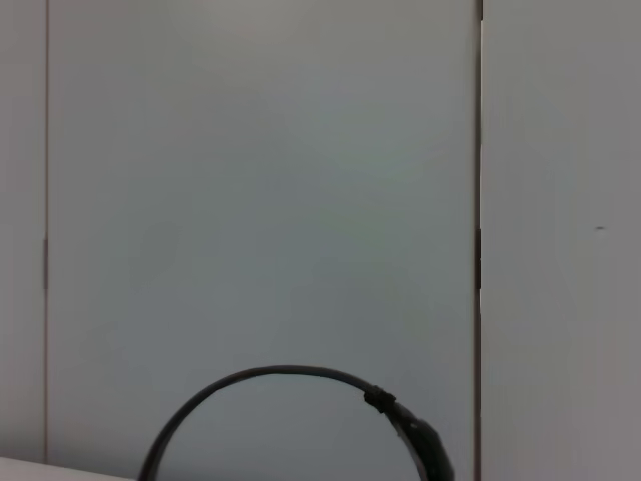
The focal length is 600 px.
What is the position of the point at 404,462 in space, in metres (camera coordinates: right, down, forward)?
(0.055, 0.157, 0.434)

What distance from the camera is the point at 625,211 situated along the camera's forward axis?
0.380 meters

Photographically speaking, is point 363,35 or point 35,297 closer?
point 363,35

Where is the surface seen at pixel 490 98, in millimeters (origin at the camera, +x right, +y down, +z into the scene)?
(109, -96, 409)

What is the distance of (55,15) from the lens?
1.785ft

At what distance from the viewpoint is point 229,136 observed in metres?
0.482

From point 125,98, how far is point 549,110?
1.116ft

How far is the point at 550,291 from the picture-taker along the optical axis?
396 millimetres

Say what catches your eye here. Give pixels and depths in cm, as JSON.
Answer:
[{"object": "handle", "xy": [291, 370], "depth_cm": 46.4}]

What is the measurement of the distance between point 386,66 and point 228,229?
174mm

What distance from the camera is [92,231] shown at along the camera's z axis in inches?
21.02

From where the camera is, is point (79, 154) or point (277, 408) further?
point (79, 154)

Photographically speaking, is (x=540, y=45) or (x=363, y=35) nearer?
(x=540, y=45)

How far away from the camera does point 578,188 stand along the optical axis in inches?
15.34

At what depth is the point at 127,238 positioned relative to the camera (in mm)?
521

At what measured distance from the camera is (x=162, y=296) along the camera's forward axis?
507 mm

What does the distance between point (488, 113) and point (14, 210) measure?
0.427 m

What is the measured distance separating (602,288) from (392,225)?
0.142m
